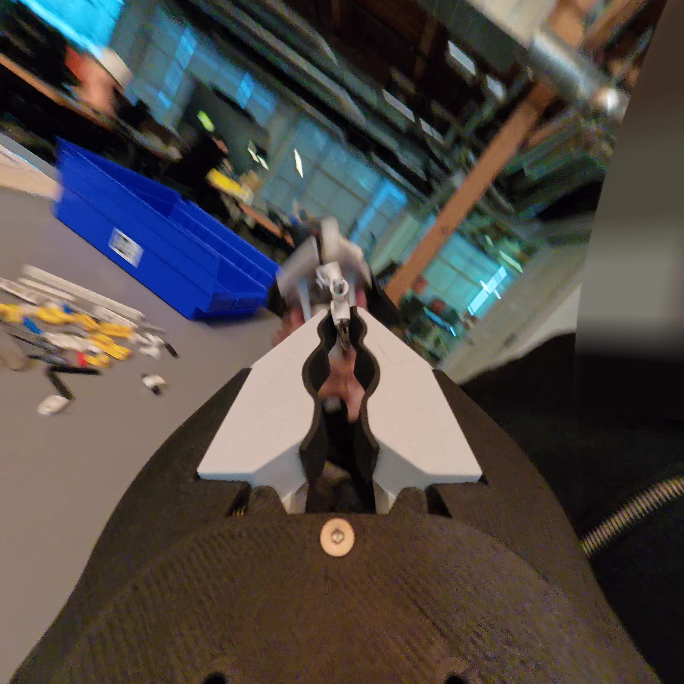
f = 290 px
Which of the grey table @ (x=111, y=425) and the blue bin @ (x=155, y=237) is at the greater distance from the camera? blue bin
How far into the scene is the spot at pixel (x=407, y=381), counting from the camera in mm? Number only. 91
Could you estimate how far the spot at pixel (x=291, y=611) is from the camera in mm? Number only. 42
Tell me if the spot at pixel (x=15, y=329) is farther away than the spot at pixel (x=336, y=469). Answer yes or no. No
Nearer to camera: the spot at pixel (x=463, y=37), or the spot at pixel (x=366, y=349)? spot at pixel (x=366, y=349)
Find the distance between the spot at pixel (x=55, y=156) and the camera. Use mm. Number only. 2165
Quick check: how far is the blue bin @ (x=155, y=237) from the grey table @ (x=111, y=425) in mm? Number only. 270
